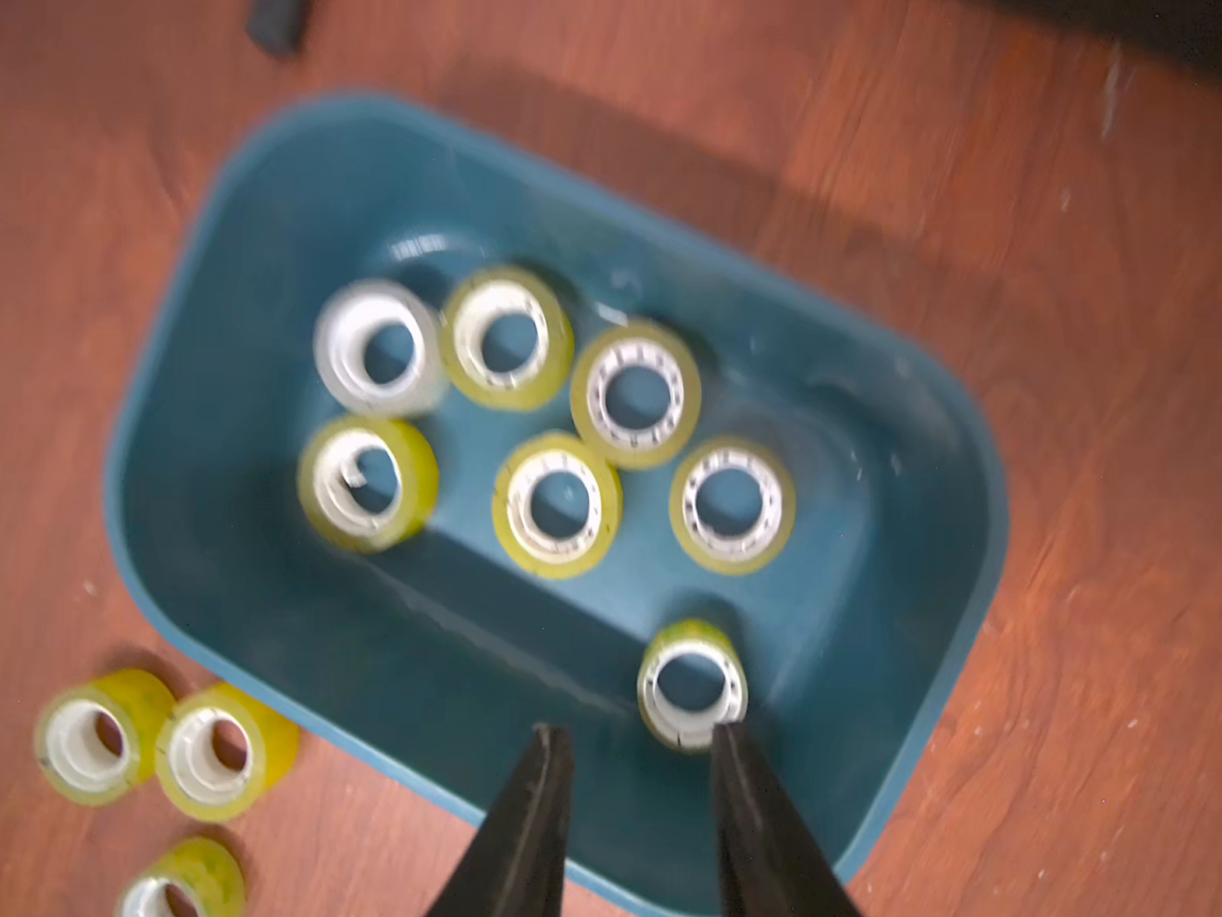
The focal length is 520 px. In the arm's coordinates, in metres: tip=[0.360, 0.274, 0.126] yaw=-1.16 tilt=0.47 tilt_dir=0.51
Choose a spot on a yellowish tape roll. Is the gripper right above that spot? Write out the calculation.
Yellowish tape roll: at (90, 770)
Spot straight below the gripper: (668, 602)
Offset right in the image ~ -0.241 m
Offset up in the image ~ -0.071 m
Image right, in the arm's axes = (cos(yaw), sin(yaw)) = (cos(-1.16), sin(-1.16)) = (0.399, -0.917)
Image up, in the arm's axes = (-sin(yaw), cos(yaw)) = (0.917, 0.399)
Move = offset right * image right + offset up * image up = -0.241 * (0.399, -0.917) + (-0.071) * (0.917, 0.399) = (-0.161, 0.193) m
Target = tip + move = (0.360, 0.274) + (-0.161, 0.193) = (0.199, 0.467) m
Distance to move = sqrt((-0.161)**2 + 0.193**2) = 0.251 m
Lined up (within 0.02 m)? 0.251 >= 0.02, so no
